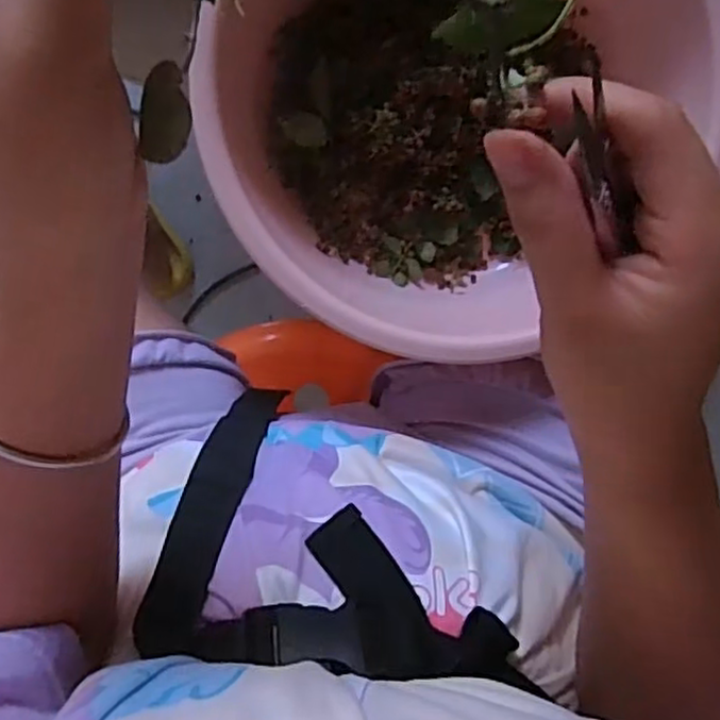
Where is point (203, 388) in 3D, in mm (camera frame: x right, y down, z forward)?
(-108, 19, 498)

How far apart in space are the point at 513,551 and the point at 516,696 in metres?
0.121

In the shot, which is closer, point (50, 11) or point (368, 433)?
point (50, 11)

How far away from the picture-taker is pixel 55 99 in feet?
0.535

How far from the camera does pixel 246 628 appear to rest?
329 mm

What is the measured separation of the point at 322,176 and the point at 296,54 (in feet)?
0.285

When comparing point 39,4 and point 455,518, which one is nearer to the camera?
point 39,4

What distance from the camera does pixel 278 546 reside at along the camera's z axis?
360 millimetres

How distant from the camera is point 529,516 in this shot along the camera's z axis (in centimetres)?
45.7

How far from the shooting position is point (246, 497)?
38.7cm

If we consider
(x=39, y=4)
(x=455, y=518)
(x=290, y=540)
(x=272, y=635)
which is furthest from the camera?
(x=455, y=518)

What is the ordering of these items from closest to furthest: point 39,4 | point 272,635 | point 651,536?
point 39,4
point 651,536
point 272,635

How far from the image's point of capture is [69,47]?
15.7 cm

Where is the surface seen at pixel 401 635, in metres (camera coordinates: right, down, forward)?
(0.019, 0.124, 0.337)

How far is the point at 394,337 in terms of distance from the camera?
0.414 m

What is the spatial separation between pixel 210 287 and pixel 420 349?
61.0cm

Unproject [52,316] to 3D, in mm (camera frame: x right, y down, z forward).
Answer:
(-92, -13, 213)

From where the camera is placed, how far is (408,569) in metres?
0.364

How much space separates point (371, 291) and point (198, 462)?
0.651ft

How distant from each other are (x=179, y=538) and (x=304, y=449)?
88 millimetres

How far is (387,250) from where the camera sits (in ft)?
1.759

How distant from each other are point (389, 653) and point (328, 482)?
0.095 m
